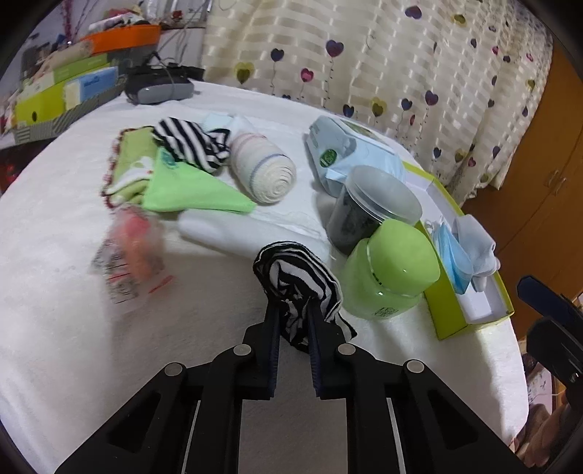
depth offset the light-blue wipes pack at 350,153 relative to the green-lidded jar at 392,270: 3 in
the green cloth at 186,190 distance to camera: 6 in
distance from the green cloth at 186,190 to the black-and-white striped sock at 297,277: 4 in
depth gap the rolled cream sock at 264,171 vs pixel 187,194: 1 in
